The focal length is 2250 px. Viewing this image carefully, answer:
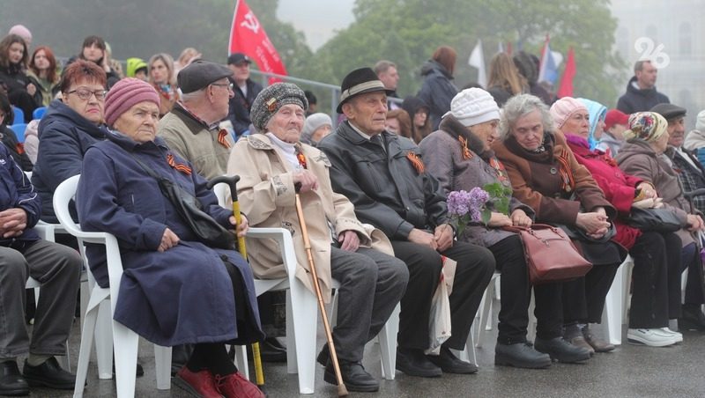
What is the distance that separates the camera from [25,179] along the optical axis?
11.4 meters

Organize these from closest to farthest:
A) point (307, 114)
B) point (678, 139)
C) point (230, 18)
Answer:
point (678, 139), point (307, 114), point (230, 18)

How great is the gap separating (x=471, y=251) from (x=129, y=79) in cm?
278

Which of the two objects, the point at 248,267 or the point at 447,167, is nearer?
the point at 248,267

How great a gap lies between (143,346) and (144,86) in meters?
3.49

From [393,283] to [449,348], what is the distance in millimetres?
1109

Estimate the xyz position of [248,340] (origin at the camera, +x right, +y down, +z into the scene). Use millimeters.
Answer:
(-485, 657, 10445)

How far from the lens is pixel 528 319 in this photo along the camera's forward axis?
528 inches

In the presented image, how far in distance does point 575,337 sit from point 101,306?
148 inches

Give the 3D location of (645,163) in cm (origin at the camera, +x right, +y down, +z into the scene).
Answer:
(215, -26, 1652)

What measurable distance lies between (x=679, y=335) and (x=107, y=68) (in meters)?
7.17

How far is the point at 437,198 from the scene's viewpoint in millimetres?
13352

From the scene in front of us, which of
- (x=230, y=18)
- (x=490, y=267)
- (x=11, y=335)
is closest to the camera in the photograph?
(x=11, y=335)

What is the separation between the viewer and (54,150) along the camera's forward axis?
39.5 ft

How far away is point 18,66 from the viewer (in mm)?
20344

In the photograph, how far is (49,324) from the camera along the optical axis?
35.7ft

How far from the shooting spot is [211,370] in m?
10.4

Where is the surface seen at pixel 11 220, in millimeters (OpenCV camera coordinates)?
(-1639, 104, 10812)

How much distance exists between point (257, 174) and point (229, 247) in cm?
98

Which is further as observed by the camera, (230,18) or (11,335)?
(230,18)

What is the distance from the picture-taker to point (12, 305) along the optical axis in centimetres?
1048

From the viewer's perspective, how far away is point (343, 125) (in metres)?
13.1

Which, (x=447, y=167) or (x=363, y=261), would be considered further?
(x=447, y=167)
